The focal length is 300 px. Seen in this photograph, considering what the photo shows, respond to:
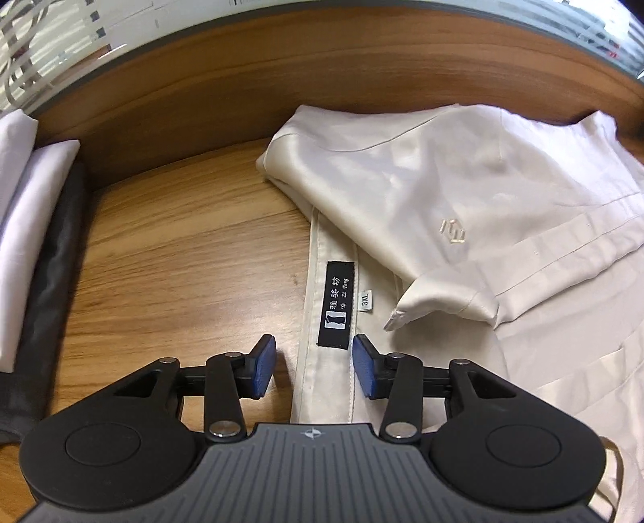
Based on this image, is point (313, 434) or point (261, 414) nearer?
point (313, 434)

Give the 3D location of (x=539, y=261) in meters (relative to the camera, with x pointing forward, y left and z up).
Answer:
(0.177, -0.166, 0.004)

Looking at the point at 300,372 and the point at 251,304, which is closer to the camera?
the point at 300,372

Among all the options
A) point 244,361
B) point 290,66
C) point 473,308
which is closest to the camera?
point 244,361

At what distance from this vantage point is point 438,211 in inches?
7.92

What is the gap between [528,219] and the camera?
19.3cm

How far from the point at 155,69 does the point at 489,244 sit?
328mm

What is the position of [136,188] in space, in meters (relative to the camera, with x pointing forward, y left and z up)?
(0.292, 0.202, 0.089)

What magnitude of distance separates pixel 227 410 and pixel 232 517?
0.110 ft

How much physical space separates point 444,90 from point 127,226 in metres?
0.372

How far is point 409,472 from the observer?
4.5 cm

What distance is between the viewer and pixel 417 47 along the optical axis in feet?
0.764

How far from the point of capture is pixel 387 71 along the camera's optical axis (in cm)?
25.7

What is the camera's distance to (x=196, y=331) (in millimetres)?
197

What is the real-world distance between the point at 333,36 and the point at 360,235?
0.675 ft

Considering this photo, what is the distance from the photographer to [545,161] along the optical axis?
223mm

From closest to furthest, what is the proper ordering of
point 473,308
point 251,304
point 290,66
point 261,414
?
point 473,308 → point 261,414 → point 251,304 → point 290,66

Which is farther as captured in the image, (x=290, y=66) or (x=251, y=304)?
(x=290, y=66)

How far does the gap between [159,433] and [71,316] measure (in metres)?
0.251

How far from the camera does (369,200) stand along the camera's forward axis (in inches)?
6.89

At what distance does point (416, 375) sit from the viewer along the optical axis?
0.087m

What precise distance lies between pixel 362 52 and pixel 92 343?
0.361 metres

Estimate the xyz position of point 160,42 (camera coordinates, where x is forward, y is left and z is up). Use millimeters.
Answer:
(191, 141, 204)
